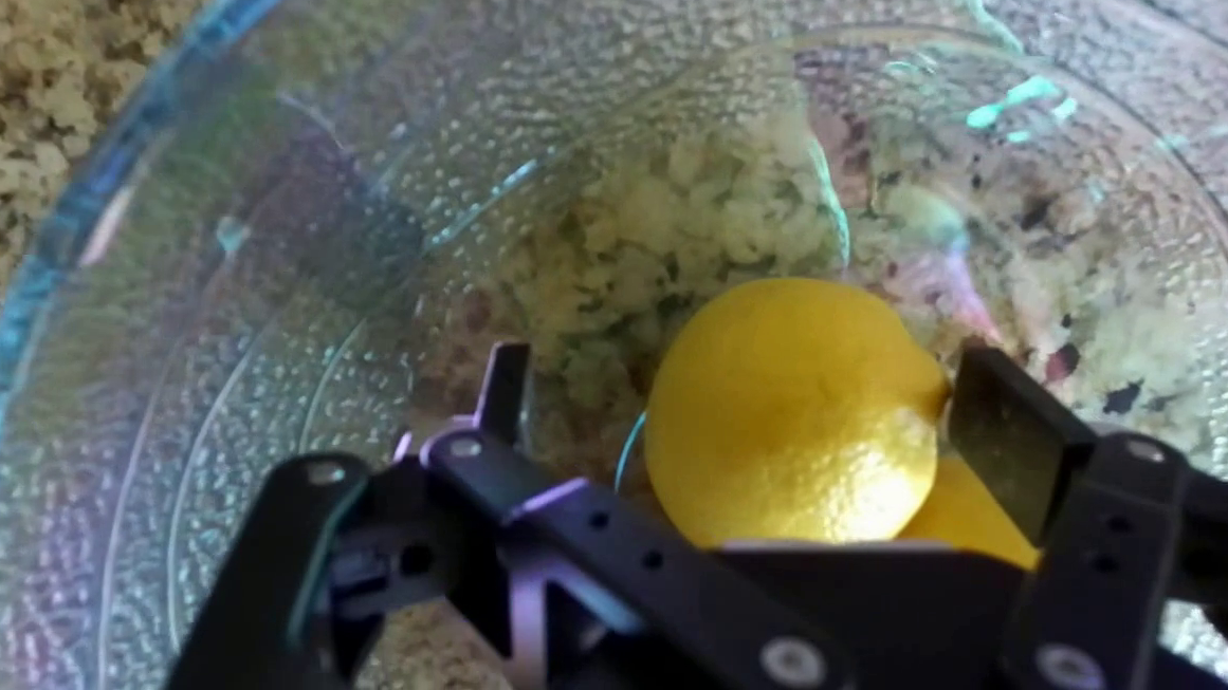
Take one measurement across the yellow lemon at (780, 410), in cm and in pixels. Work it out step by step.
True size: about 5.9 cm
Edge pixels: (647, 414), (943, 407)
Size in pixels = sqrt((943 - 647)^2 + (414 - 407)^2) = 296 px
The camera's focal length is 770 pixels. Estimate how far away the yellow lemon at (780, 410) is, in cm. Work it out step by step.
Distance from the camera = focal length * true size / size in pixels = 770 * 5.9 / 296 = 15.3 cm
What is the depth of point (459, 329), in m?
0.199
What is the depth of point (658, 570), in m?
0.083
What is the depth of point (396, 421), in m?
0.202
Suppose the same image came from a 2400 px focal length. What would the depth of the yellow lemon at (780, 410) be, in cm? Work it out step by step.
Distance from the camera = focal length * true size / size in pixels = 2400 * 5.9 / 296 = 47.8 cm
